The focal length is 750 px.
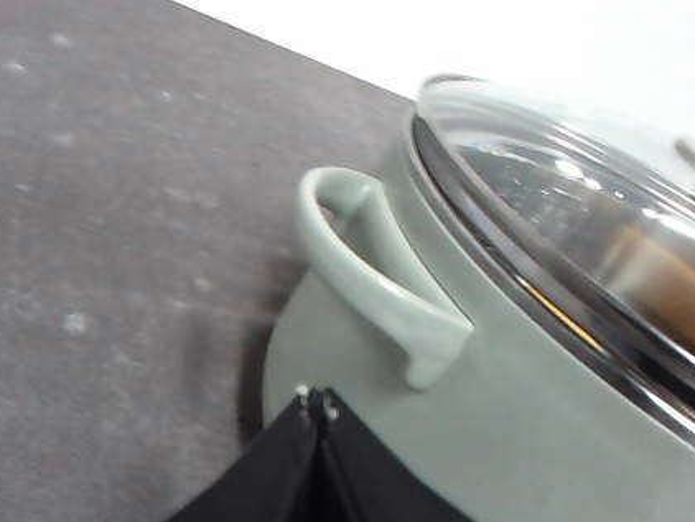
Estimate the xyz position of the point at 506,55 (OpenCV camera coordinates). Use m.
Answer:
(0.171, -0.223, 0.819)

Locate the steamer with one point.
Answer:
(519, 428)

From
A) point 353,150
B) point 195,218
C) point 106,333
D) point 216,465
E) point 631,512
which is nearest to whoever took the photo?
point 631,512

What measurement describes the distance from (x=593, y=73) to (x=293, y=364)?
2.307 ft

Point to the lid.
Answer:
[601,231]

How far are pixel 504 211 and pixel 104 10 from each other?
20.02 inches

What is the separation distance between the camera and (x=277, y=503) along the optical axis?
0.295ft

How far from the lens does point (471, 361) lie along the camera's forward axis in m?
0.192

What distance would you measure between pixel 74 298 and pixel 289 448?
9.39 inches

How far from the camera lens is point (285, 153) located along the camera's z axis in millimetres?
544

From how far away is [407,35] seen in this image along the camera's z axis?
787mm

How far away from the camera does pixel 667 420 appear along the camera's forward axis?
169 mm

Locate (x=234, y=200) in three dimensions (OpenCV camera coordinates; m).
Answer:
(-0.069, -0.037, 0.451)

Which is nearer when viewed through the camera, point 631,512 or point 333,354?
point 631,512

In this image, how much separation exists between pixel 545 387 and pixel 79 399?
0.175 m

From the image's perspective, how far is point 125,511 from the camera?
0.246m

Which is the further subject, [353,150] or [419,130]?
[353,150]

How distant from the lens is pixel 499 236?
0.643 feet

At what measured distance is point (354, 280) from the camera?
0.187 m
